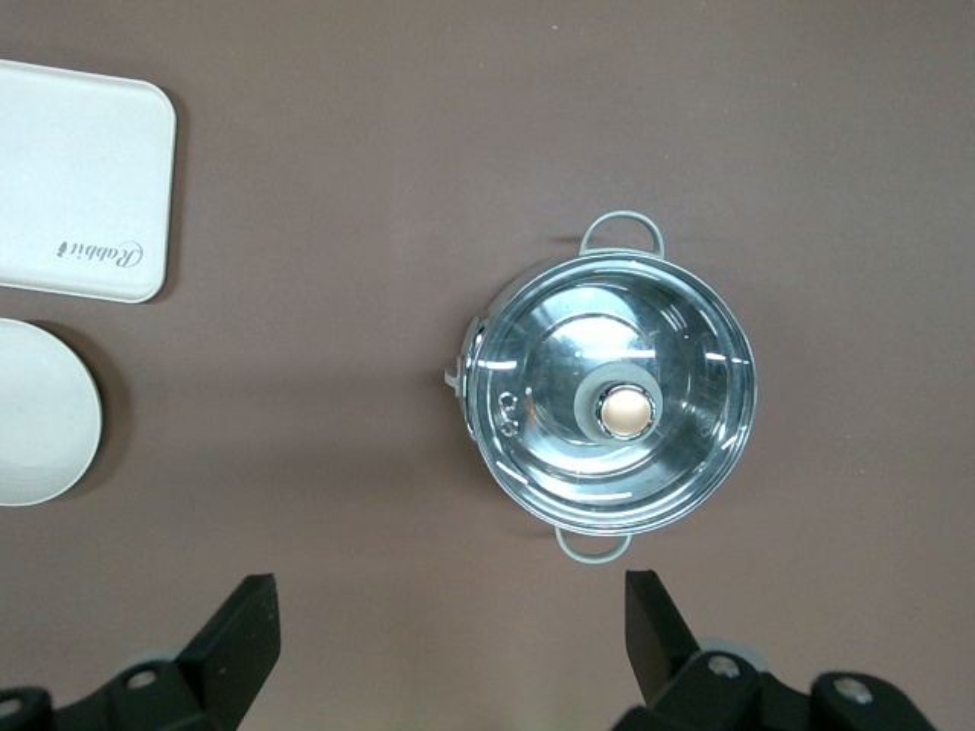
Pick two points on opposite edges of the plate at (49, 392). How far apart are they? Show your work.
Actual size ~ 17.3 cm
Edge pixels: (51, 335), (51, 498)
Size in pixels = 498 - 335 = 163 px
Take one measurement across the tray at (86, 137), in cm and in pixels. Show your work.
Actual size ~ 21.8 cm
Edge pixels: (73, 293), (89, 73)
Size in pixels = sqrt((89 - 73)**2 + (293 - 73)**2) = 221 px
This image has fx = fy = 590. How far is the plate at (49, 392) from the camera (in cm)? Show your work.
Distance from the camera = focal length * actual size / size in pixels = 590 * 17.3 / 163 = 62.6 cm
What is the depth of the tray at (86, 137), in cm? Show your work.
Distance from the camera = focal length * actual size / size in pixels = 590 * 21.8 / 221 = 58.2 cm
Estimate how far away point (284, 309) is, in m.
0.611
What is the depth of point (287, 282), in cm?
60.7
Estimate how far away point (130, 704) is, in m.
0.097
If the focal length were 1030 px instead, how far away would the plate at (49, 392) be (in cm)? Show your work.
Distance from the camera = focal length * actual size / size in pixels = 1030 * 17.3 / 163 = 109.3 cm
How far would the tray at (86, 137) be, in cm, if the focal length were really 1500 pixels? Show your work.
Distance from the camera = focal length * actual size / size in pixels = 1500 * 21.8 / 221 = 148.0 cm
